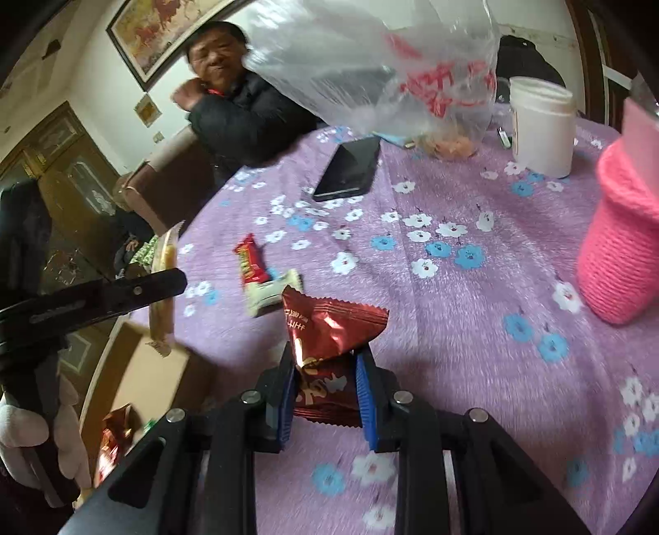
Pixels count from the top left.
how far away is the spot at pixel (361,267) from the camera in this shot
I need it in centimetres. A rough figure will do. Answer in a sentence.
The estimated depth of the spot at pixel (361,267) from the camera is 22 centimetres.

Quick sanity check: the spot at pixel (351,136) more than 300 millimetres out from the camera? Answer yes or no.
Yes.

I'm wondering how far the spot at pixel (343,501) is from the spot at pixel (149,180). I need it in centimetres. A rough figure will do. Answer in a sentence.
The direct distance between the spot at pixel (149,180) and the spot at pixel (343,501) works out to 139 centimetres.

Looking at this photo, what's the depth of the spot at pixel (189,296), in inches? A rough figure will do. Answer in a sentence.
In camera coordinates, the spot at pixel (189,296) has a depth of 12 inches.

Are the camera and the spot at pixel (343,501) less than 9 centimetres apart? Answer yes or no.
No.

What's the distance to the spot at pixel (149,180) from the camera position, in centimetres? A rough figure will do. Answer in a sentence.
In this image, the depth of the spot at pixel (149,180) is roughly 96 centimetres.

